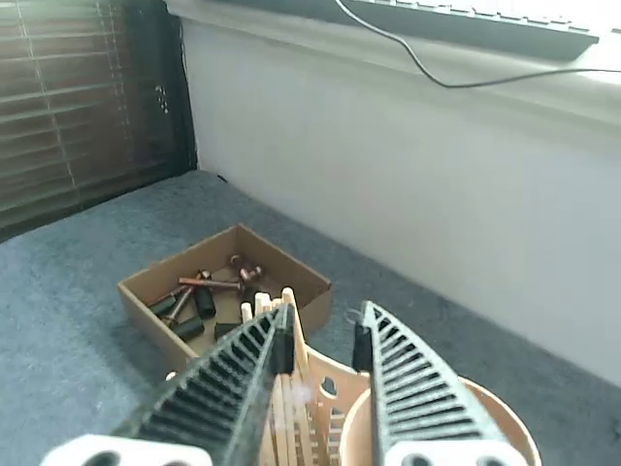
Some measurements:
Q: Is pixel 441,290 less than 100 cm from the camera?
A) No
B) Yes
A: B
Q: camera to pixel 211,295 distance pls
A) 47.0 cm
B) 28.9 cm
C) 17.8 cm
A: A
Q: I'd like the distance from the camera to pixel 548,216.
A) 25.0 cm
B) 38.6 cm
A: B
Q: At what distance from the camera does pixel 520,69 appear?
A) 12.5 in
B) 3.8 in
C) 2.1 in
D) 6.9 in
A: A
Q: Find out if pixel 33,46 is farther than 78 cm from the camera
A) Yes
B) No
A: B
